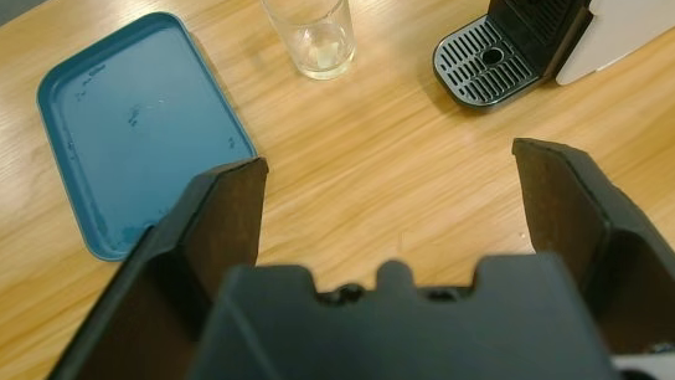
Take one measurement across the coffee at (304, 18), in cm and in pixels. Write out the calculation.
Real size ≈ 6.5 cm
Edge pixels: (273, 26), (349, 7)
Size in pixels = √((349 − 273)² + (26 − 7)²) = 78 px
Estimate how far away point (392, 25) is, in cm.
38.7
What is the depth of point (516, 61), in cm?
33.5
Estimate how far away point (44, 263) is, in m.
0.34
